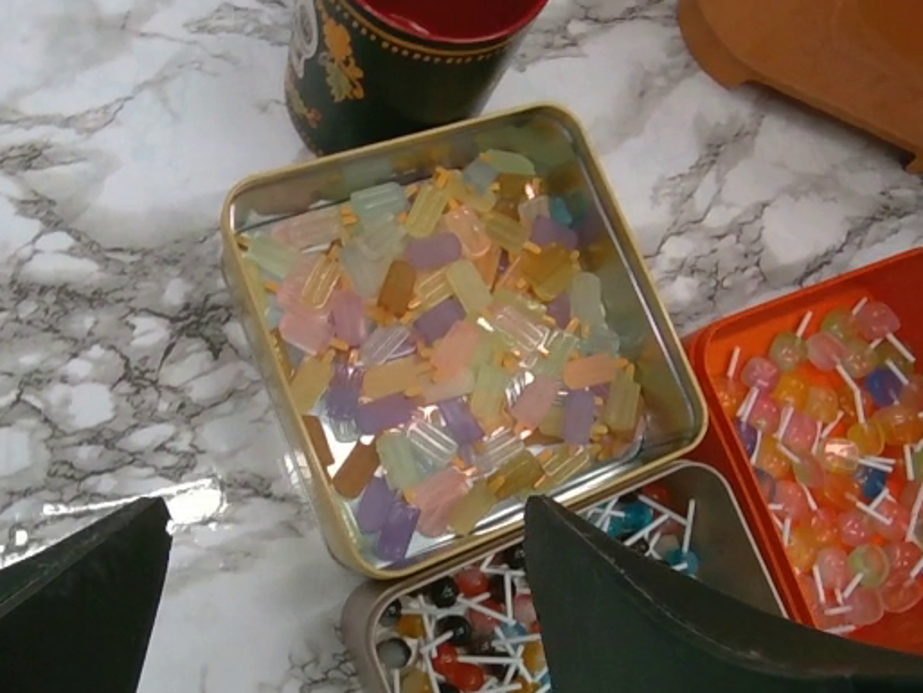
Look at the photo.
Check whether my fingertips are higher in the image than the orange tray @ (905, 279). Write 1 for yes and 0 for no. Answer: 0
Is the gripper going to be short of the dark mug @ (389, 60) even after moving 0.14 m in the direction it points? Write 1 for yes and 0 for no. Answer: 1
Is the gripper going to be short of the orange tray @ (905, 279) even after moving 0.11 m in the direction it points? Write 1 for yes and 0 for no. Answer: 1
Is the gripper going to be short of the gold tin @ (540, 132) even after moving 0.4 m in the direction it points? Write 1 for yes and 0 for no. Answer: 0
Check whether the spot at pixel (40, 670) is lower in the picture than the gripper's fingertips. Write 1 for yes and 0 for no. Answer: 1
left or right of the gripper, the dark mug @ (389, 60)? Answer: right
